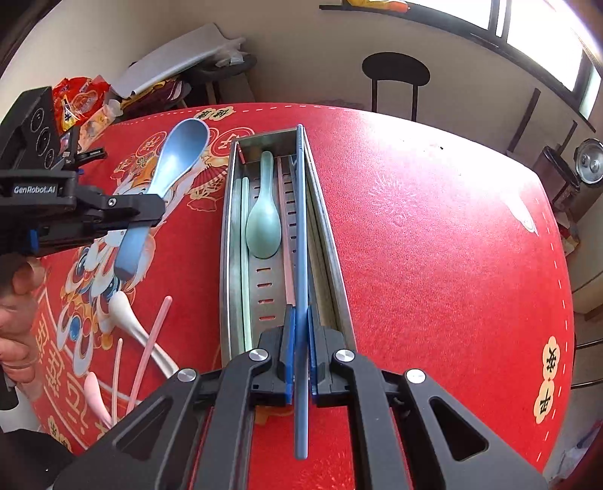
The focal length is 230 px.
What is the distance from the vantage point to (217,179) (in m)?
0.30

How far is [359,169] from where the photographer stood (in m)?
0.28

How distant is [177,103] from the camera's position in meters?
0.69

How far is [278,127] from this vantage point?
34.8 cm

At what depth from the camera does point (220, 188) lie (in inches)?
11.40

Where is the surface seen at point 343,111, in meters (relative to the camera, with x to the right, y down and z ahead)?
(0.079, -0.252, 0.361)

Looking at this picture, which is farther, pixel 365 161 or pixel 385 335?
pixel 365 161

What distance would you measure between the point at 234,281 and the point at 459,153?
39.1 centimetres

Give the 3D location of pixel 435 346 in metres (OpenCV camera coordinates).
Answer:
(0.126, 0.089, 0.176)

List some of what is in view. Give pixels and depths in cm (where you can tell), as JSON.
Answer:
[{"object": "blue chopstick", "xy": [300, 234], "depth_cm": 13.9}, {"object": "steel tray", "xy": [226, 241], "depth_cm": 19.8}, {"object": "red festive cloth", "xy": [433, 234], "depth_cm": 23.2}, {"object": "blue spoon", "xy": [177, 158]}, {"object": "black round-seated stool", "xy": [396, 72], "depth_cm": 56.9}]

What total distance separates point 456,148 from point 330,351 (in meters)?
0.40

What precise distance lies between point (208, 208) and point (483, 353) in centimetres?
35.9

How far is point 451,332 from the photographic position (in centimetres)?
17.9

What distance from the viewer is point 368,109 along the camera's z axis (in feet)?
3.18

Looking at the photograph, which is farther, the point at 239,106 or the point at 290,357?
the point at 239,106

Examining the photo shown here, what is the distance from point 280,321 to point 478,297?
0.21 metres

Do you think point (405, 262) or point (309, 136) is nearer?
point (405, 262)

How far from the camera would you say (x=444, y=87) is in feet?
2.31
